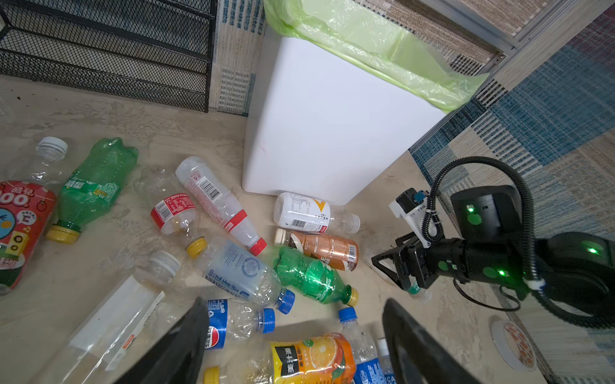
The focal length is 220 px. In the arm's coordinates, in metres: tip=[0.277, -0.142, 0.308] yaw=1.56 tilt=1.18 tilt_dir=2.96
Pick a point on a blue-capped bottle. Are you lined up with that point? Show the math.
Blue-capped bottle: pixel (233, 323)
Spot straight below the gripper: (220, 353)
Error right in the picture: about 0.004 m
Error up in the picture: about 0.027 m
Picture right, in the arm's axes = (cos(yaw), sin(yaw)) = (cos(1.56), sin(1.56)) = (0.011, 1.000)
Picture up, in the arm's axes = (-sin(yaw), cos(yaw)) = (-1.000, 0.011)
Move = error right * picture right + error up * picture up = 0.004 * (0.011, 1.000) + 0.027 * (-1.000, 0.011) = (-0.027, 0.004) m
Goal = tip + move = (0.277, -0.142) + (-0.027, 0.004) = (0.250, -0.138) m
Length of the move = sqrt((-0.027)^2 + 0.004^2) = 0.027 m
Lined up (within 0.02 m)? 0.027 >= 0.02, so no
